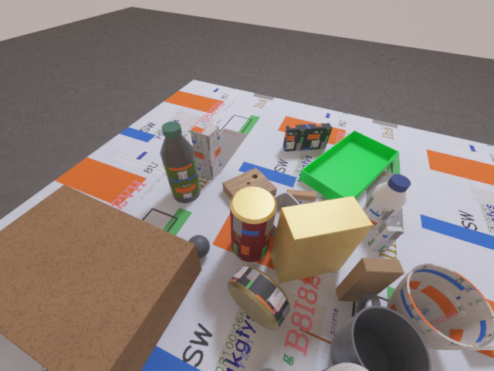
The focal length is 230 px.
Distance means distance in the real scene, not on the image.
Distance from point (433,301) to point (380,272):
5.0 in
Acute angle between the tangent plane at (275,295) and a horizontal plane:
29°
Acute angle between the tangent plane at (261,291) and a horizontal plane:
7°
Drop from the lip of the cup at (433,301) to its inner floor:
3.5 in
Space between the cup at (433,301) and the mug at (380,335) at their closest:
0.4 in
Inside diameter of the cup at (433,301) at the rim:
3.3 in
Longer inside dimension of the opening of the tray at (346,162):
8.9 in
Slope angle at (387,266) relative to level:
0°
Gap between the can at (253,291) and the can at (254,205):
1.2 in
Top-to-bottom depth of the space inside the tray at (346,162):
1.1 in
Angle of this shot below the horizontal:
47°
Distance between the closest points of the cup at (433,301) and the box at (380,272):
0.3 in
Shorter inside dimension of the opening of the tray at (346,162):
4.5 in
